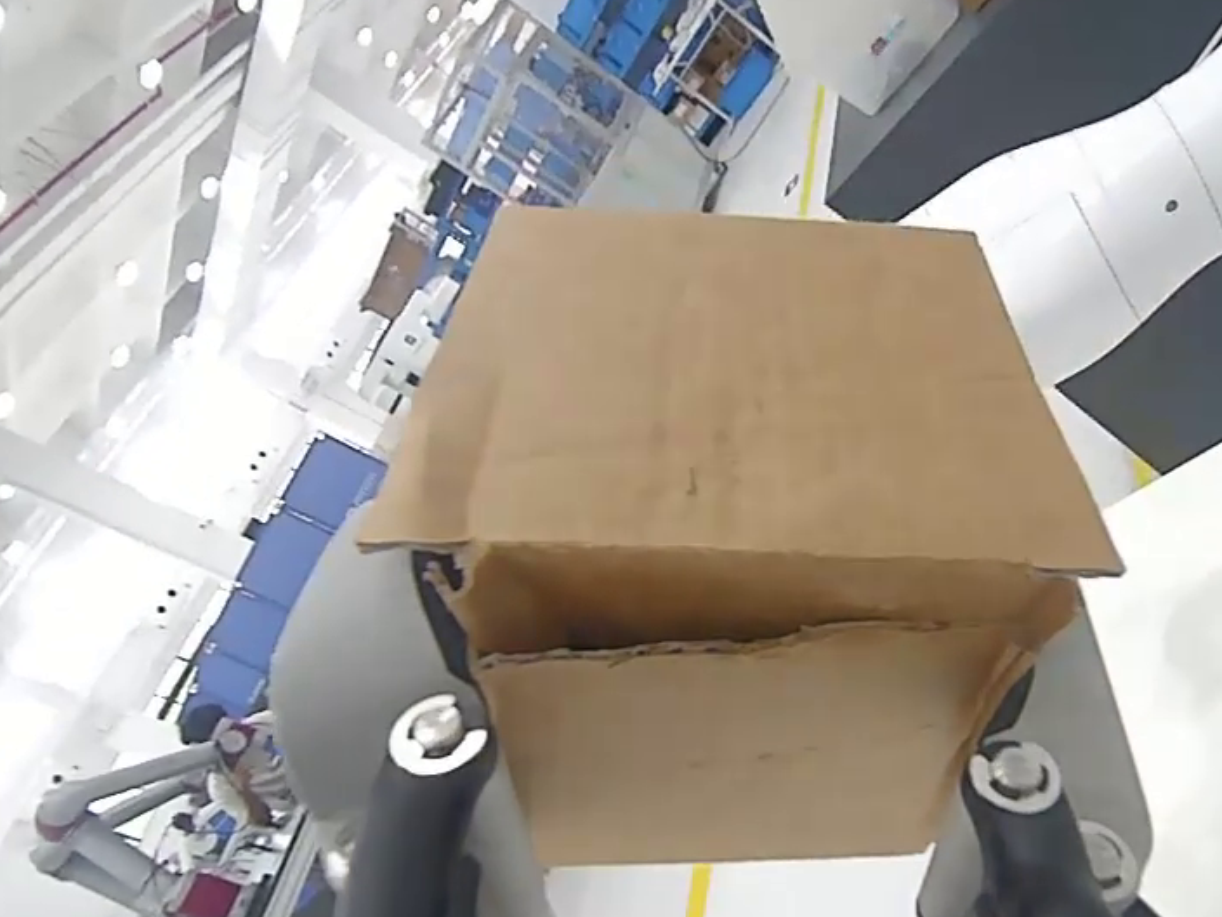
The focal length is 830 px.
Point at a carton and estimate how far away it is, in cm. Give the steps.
Position in the image: (726, 424)
Edge pixels: (357, 545), (1101, 518)
Span in the image = sqrt((1101 - 357)^2 + (545 - 518)^2) = 744 px
Real span ≈ 8.7 cm
Depth = focal length * real span / span in the image = 830 * 8.7 / 744 = 9.7 cm
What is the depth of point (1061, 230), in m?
0.380
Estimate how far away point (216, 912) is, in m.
2.861
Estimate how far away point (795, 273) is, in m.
0.132
